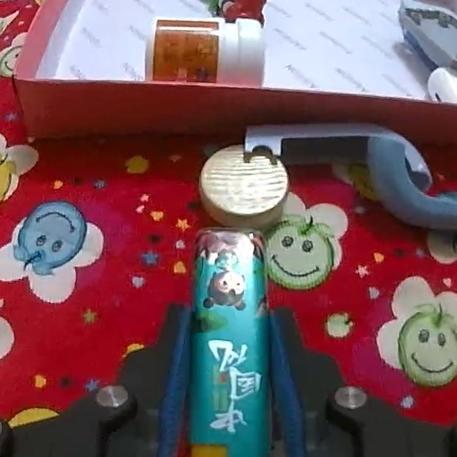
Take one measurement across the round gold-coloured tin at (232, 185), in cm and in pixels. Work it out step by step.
Real span ≈ 3.1 cm
Opposite edges: (198, 176), (285, 201)
Span in the image = √((285 − 198)² + (201 − 176)²) = 91 px
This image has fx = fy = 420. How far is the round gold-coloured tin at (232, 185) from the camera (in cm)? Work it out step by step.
Depth = focal length × real span / span in the image = 420 × 3.1 / 91 = 14.3 cm
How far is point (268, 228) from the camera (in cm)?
14.5
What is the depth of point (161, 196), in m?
0.152
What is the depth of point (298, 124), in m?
0.153
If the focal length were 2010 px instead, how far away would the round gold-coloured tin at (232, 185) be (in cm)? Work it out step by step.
Depth = focal length × real span / span in the image = 2010 × 3.1 / 91 = 68.5 cm
